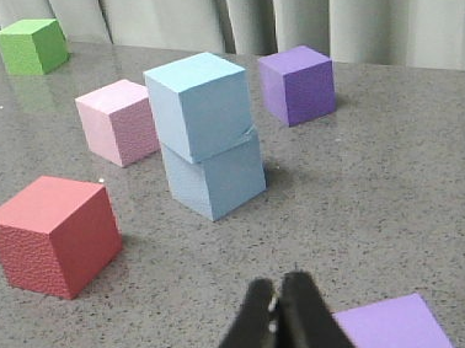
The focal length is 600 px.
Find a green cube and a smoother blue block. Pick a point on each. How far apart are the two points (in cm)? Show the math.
Green cube: pixel (31, 44), depth: about 82.3 cm
Smoother blue block: pixel (198, 94), depth: about 44.9 cm
Gap in the image plane: about 29.2 cm
Depth gap = 82.3 - 44.9 = 37.4 cm
Total distance = sqrt(gap in the image plane^2 + depth gap^2) = sqrt(29.2^2 + 37.4^2) = 47.4 cm
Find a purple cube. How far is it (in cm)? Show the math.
Pixel: (297, 75)
Edge pixels: (288, 50), (309, 120)
Size in pixels = sqrt((309 - 288)^2 + (120 - 50)^2) = 73 px
Real size: about 7.9 cm
Depth = focal length * real size / size in pixels = 600 * 7.9 / 73 = 64.9 cm
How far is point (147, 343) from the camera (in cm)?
39.3
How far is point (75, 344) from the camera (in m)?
0.400
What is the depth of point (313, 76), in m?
0.624
